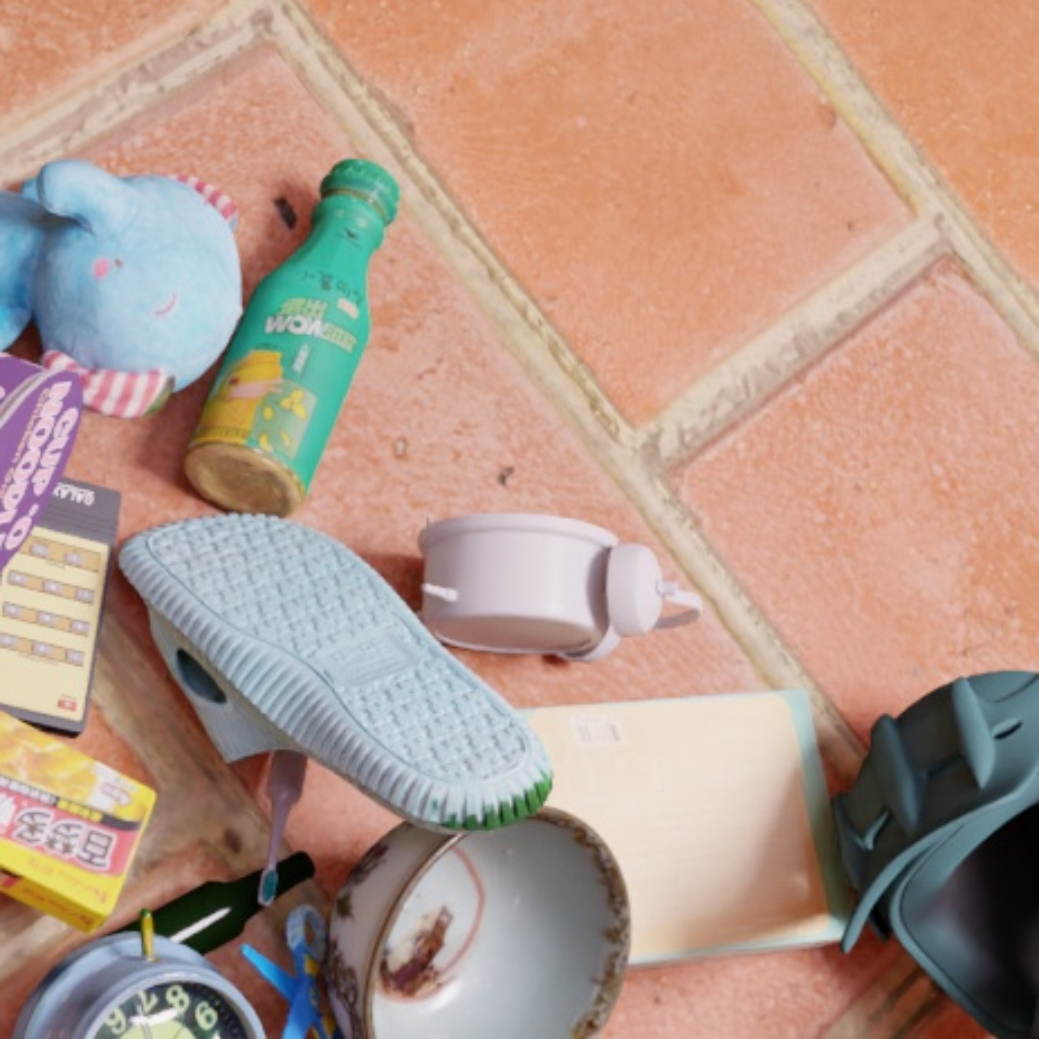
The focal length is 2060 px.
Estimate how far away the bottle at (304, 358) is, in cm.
110.2
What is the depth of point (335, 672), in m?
0.969
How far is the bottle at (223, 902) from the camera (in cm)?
100.8
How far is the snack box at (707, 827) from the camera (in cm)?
111.2
